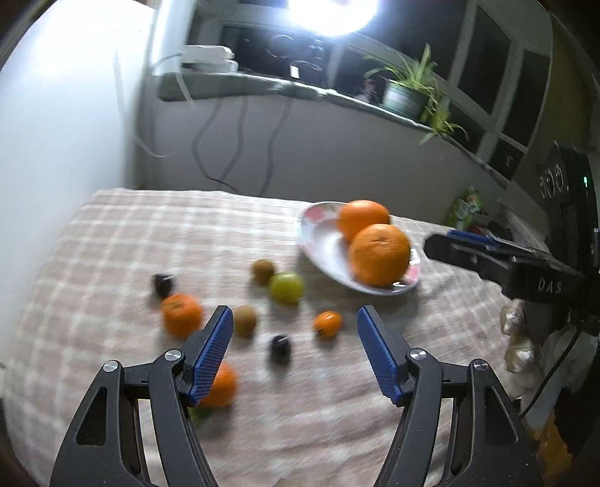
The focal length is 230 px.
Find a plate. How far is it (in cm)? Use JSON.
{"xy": [323, 247], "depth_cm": 30.0}
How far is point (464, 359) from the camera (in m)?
0.211
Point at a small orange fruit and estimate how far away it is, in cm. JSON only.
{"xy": [328, 324], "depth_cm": 20.4}
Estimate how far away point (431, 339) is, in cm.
22.9
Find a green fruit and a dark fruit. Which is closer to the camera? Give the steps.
Green fruit: at (287, 287), depth ≈ 22.2 cm
Dark fruit: at (281, 347), depth ≈ 17.6 cm
Comparison: 17.6 < 22.2
Answer: dark fruit
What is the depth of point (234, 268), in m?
0.253
